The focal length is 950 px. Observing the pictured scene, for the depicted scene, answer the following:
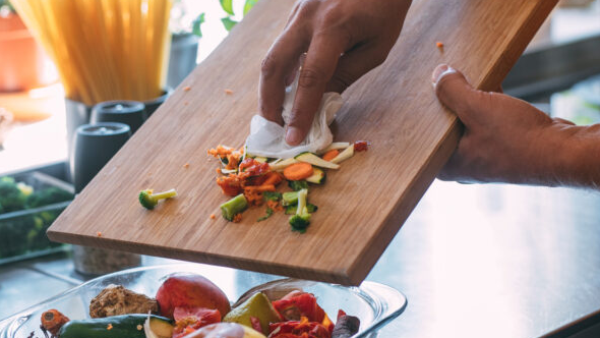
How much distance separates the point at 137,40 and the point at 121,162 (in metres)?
0.45

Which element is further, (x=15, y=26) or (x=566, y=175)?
(x=15, y=26)

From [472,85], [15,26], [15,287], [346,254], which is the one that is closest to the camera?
[346,254]

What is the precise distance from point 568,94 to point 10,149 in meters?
1.42

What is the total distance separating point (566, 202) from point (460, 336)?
59cm

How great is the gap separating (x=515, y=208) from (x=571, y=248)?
7.8 inches

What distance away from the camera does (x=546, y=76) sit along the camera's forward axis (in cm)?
261

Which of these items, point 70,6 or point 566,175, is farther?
point 70,6

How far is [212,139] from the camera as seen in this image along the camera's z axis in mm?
1044

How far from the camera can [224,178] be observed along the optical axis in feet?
3.08

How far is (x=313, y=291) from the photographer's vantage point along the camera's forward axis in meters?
0.96

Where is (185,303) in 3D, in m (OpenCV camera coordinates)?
(-0.11, 0.13, 0.90)

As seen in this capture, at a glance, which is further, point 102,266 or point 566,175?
point 102,266

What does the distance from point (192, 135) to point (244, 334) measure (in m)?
0.36

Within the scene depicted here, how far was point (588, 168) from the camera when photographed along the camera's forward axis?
36.1 inches

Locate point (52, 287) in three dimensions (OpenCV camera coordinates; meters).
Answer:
(-0.33, 0.16, 1.23)

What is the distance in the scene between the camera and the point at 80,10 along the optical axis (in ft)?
4.67

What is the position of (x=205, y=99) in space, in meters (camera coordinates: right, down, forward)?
(-0.11, -0.08, 1.12)

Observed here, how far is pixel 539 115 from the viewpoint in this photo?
972 mm

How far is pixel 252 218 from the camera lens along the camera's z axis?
904 millimetres

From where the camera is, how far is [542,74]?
2600mm

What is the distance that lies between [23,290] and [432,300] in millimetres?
525

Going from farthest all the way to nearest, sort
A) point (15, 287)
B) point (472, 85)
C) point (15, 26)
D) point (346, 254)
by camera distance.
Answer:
point (15, 26) > point (15, 287) > point (472, 85) > point (346, 254)
